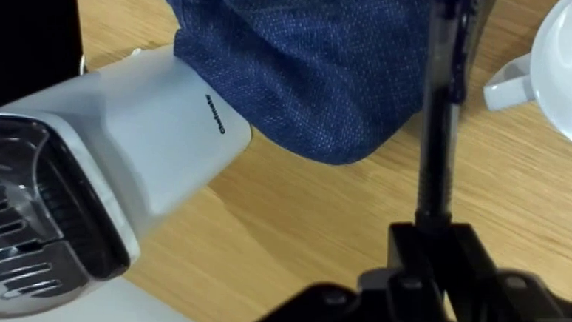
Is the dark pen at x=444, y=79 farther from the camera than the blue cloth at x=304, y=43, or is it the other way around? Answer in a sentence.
The farther one is the blue cloth.

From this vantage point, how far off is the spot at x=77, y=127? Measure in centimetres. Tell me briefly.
38.4 centimetres, roughly.

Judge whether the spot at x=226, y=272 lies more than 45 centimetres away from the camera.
Yes.

